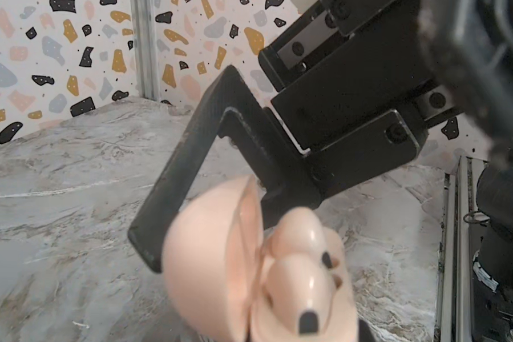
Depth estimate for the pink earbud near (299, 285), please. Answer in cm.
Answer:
7.1 centimetres
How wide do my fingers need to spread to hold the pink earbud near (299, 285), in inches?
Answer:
0.5 inches
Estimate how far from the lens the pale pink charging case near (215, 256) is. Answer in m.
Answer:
0.074 metres
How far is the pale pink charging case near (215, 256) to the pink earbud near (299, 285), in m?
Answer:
0.017 metres
